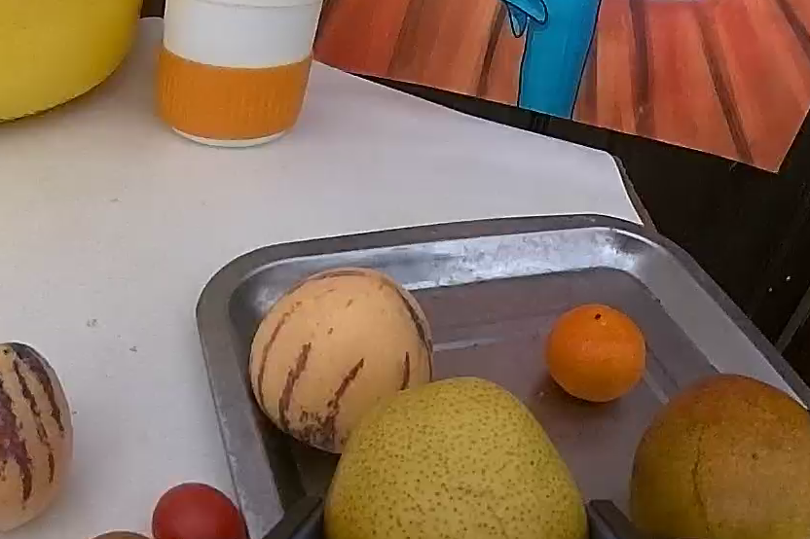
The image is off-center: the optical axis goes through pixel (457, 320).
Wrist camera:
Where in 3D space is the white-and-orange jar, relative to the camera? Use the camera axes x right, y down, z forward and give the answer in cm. (-9.7, -13.4, 29.6)
